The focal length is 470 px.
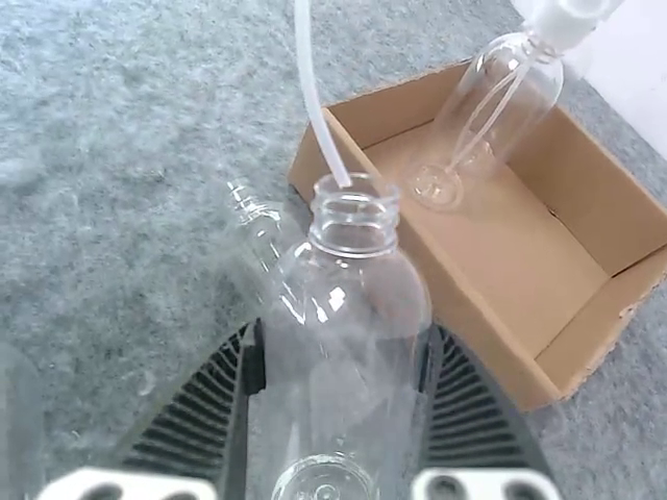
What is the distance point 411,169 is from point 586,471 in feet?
0.601

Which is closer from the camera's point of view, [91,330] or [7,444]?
[7,444]

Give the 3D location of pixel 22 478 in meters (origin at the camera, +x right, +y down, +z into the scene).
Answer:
(-0.106, 0.075, 0.153)

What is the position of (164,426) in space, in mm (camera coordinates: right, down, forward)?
(-34, 33, 88)

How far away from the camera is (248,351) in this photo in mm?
117

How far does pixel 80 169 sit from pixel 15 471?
128 mm

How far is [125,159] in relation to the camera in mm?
227

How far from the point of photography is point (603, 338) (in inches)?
8.08

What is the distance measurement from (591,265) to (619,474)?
12.3cm

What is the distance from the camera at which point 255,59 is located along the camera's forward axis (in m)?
0.294

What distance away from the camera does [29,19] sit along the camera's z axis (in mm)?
251

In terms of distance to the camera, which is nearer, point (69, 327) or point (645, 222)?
point (69, 327)

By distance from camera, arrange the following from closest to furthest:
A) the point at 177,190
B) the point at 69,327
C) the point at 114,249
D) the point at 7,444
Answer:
the point at 7,444 → the point at 69,327 → the point at 114,249 → the point at 177,190

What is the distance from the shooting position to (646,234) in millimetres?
272

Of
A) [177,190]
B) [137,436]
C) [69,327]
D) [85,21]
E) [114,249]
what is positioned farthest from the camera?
[85,21]

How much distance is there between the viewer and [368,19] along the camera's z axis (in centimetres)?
35.9

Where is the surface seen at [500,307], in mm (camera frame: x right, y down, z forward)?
(85, 31, 255)

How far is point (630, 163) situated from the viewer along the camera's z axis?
0.380 meters

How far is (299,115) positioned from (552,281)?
180 mm

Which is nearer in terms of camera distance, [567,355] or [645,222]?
[567,355]

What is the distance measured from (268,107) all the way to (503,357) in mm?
189

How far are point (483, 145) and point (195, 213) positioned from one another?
149 mm

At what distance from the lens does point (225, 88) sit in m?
0.273
